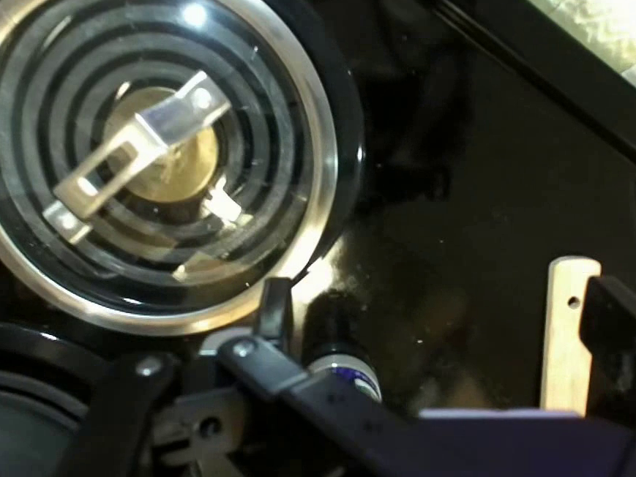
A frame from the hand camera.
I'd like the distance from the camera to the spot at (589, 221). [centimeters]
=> Around 27.3 centimeters.
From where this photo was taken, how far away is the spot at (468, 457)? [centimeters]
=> Around 7.6 centimeters.
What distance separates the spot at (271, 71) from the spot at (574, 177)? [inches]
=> Around 6.2 inches.
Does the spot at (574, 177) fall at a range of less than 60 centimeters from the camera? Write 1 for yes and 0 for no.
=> 1
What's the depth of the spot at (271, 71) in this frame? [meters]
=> Around 0.240 meters.
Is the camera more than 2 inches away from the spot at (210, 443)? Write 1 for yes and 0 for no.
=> 1
